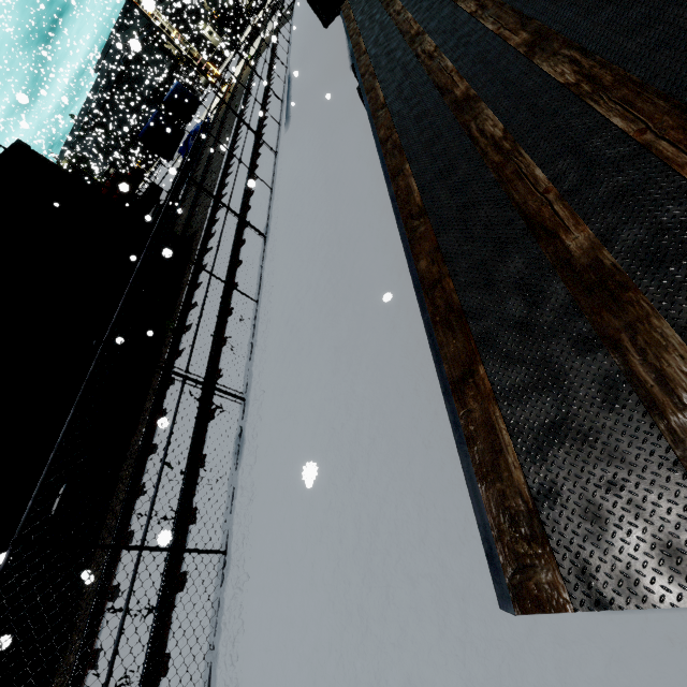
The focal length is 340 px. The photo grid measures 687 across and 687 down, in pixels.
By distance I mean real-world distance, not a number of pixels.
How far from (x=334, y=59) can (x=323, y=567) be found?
49.0ft

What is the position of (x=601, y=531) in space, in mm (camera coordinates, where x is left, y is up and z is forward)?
(-851, -621, 1132)

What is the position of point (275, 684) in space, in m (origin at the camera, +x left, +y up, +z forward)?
(0.60, -3.02, 3.05)

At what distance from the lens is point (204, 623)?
3818 mm

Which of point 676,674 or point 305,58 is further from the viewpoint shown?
point 305,58

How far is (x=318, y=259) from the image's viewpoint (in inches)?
243

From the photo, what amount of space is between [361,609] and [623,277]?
3104 millimetres

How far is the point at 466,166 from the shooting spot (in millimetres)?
2375

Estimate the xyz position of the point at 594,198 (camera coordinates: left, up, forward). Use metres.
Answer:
(-1.21, 0.70, 1.65)

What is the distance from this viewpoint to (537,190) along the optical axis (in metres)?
1.88

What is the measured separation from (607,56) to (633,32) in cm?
15

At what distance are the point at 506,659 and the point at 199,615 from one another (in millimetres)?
3297

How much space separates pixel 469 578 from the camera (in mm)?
2670

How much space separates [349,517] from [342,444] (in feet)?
2.47

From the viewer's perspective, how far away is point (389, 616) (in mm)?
2779

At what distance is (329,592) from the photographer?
3.14 metres

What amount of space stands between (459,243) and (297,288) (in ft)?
13.8

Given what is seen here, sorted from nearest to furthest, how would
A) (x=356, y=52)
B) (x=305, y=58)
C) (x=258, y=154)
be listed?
(x=356, y=52)
(x=258, y=154)
(x=305, y=58)

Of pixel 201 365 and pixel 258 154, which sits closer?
pixel 201 365

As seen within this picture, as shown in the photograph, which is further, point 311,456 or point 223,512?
point 223,512

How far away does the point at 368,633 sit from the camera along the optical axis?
2.81 meters

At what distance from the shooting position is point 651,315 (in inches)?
50.6

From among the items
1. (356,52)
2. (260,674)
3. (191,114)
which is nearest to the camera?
(260,674)
